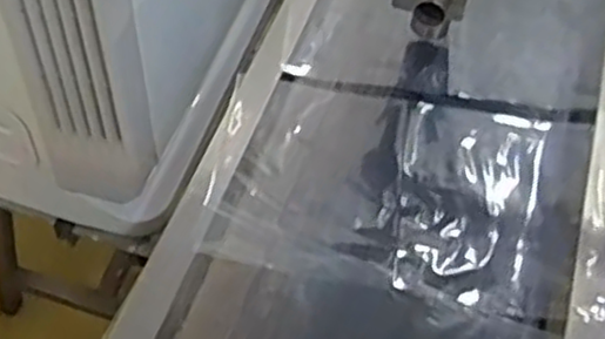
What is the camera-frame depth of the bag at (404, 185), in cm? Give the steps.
Opposite edges: (241, 160), (579, 225)
Real size parallel to the image plane ~ 36.3 cm
Size in pixels = sqrt((579 - 241)**2 + (225 - 160)**2) = 344 px
Focal length ~ 830 px
Depth = focal length * real size / size in pixels = 830 * 36.3 / 344 = 87.6 cm
